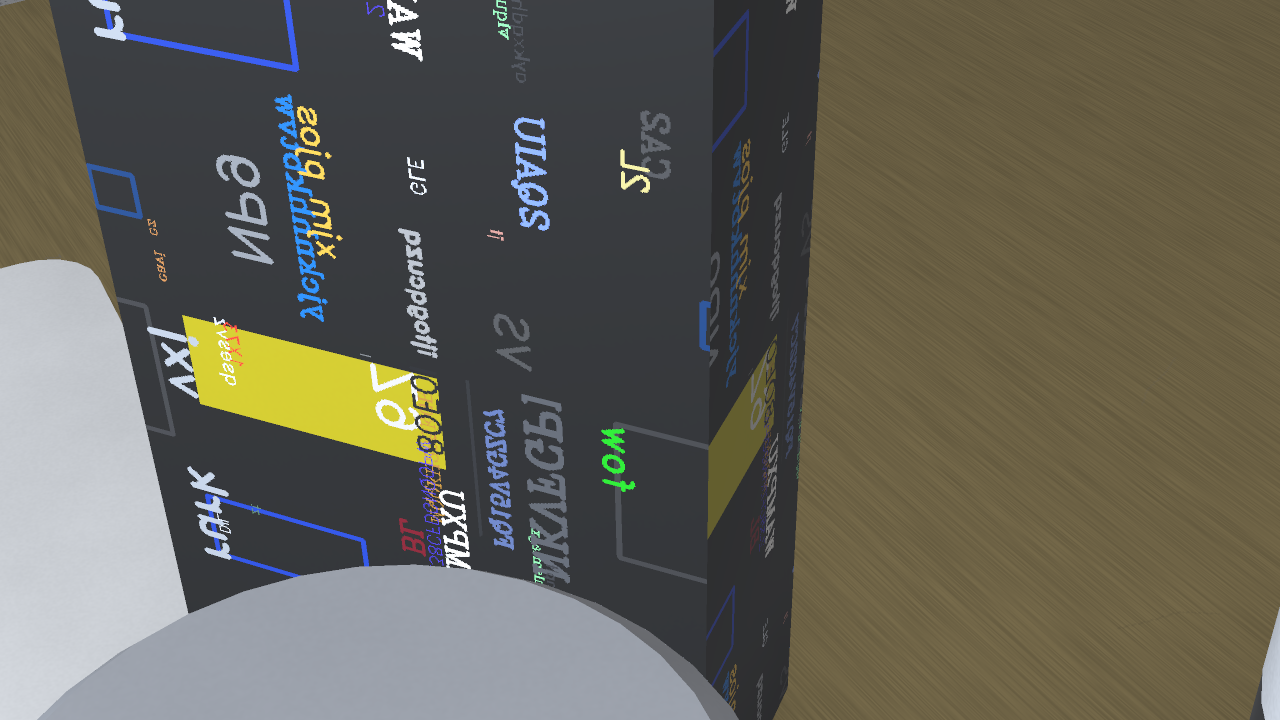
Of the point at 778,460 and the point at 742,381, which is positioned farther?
the point at 778,460

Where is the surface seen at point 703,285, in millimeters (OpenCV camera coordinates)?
(8, -9, 218)

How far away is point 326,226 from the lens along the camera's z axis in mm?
237

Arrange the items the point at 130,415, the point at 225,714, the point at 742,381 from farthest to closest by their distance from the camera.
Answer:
the point at 130,415, the point at 742,381, the point at 225,714

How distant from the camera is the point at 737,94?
0.690 ft

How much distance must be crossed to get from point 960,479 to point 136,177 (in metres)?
0.182

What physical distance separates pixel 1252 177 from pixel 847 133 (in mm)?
103

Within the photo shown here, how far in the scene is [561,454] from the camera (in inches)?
9.59

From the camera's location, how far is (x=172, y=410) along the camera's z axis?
27.1 centimetres

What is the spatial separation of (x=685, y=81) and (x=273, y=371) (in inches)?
3.39

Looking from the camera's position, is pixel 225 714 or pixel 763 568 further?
pixel 763 568

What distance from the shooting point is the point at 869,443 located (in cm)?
36.9

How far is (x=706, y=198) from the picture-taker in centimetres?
21.0

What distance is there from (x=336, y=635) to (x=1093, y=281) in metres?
0.281

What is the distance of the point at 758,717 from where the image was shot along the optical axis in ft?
0.973

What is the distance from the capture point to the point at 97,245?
43.4 cm

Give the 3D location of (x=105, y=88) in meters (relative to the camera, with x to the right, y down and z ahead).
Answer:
(-0.071, -0.036, 0.238)

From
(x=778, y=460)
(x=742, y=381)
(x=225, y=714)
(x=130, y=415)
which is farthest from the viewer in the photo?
(x=130, y=415)

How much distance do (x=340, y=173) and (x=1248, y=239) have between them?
0.271 meters

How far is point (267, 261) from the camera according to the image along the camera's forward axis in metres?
0.245

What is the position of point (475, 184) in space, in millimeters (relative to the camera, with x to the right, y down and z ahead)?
(-20, -22, 223)

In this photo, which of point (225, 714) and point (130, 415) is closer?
point (225, 714)

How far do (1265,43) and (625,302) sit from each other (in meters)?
0.350
